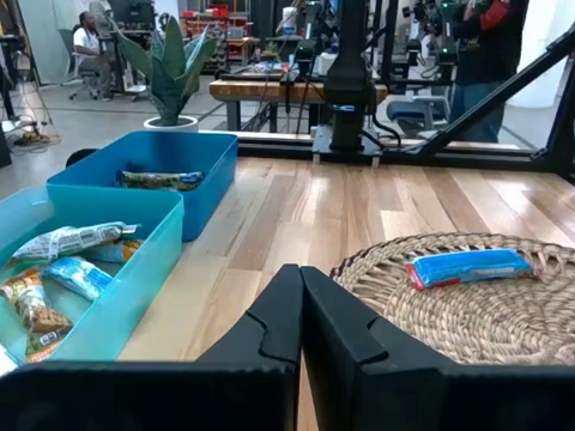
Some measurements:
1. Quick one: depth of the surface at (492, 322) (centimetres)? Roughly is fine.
The depth is 33 cm.
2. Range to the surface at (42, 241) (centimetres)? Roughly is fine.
Close to 38 cm.
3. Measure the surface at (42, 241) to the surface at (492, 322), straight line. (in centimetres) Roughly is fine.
Looks like 43 cm.
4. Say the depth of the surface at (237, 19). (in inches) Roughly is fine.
The camera is 183 in from the surface at (237, 19).
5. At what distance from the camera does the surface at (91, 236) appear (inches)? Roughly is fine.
I'd say 15 in.
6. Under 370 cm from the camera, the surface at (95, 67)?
No.
